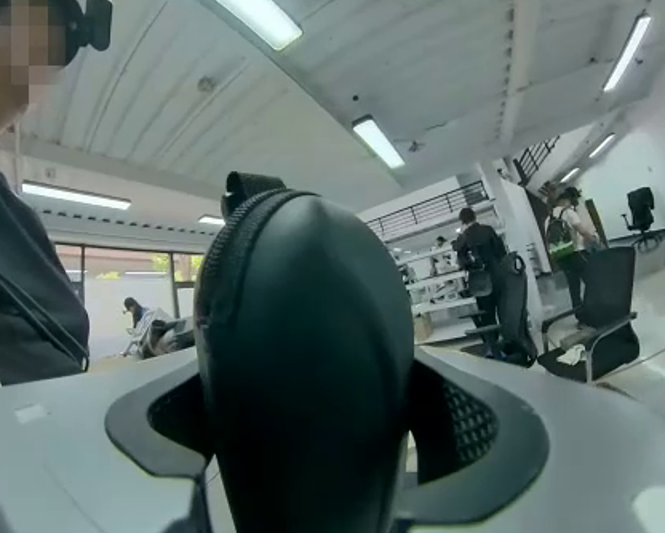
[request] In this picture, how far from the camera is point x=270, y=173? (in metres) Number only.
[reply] 3.064
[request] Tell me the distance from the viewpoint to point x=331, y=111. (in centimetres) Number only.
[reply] 192.3
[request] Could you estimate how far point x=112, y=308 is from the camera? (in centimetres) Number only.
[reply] 330.3
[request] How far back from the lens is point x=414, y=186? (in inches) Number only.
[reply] 165.6
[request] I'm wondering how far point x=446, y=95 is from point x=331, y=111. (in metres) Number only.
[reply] 1.368
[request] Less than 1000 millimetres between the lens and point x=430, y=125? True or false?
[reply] false
